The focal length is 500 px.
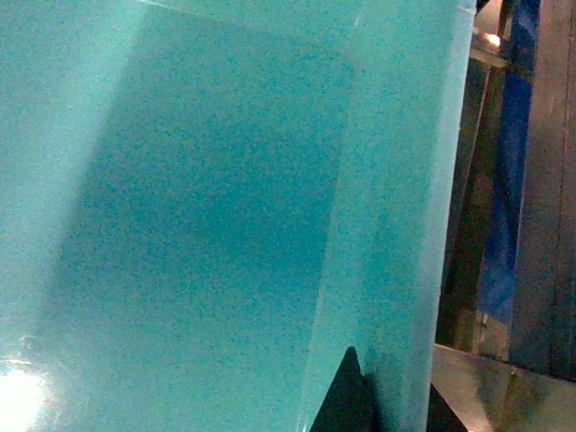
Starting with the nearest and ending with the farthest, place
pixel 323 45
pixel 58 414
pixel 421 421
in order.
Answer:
pixel 421 421 < pixel 58 414 < pixel 323 45

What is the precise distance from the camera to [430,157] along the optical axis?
0.259 feet

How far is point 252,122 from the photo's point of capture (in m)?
0.191

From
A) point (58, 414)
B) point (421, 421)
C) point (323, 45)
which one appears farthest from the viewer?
point (323, 45)

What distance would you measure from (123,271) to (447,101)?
0.129 metres

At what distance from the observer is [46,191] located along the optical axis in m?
0.180

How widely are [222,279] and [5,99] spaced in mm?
102

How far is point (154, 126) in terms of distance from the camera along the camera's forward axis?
0.189 meters

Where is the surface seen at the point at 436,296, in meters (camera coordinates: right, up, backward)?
(0.023, -0.012, -0.074)

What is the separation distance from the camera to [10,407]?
157 mm

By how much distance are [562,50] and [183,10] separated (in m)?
0.268

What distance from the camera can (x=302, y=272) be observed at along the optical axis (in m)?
0.176

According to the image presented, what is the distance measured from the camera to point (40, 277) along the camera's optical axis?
0.171m

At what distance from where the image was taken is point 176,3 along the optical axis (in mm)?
204

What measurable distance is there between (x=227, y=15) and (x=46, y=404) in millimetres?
152

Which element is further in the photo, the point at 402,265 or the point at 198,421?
the point at 198,421

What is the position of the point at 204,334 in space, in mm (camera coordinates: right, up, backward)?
(-28, -40, -166)

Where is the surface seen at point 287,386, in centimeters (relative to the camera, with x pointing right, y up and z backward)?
(0.0, -5.7, -16.3)

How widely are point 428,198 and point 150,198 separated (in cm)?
12.6

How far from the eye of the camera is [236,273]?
17.4 cm

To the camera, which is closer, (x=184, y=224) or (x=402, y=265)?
(x=402, y=265)

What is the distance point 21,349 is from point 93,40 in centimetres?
11.4

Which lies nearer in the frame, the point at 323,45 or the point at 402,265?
the point at 402,265
